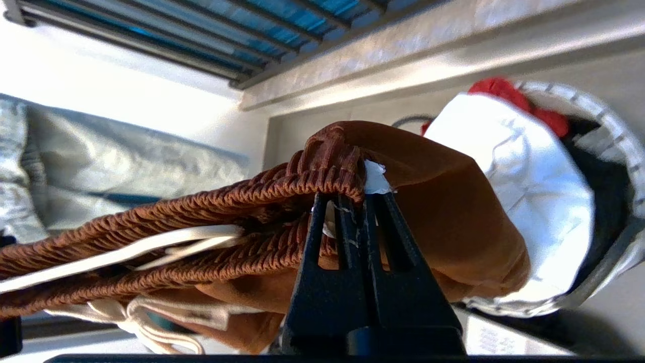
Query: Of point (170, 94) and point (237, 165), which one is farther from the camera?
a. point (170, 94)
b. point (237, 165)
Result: a
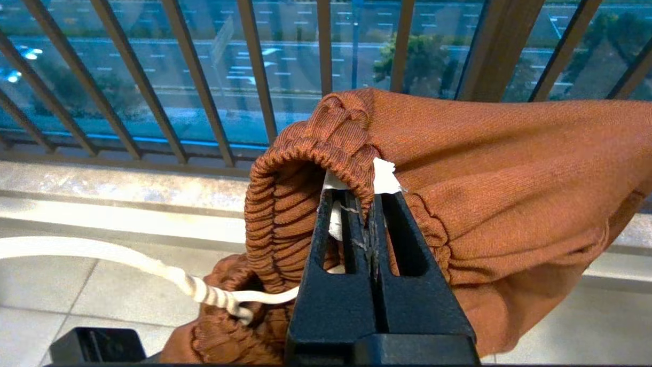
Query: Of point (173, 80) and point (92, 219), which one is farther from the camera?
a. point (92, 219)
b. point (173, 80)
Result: a
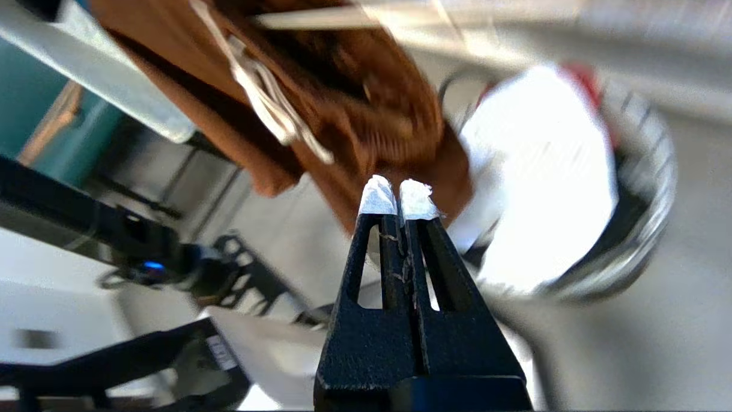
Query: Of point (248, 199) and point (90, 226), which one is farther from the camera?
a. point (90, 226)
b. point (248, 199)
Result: b
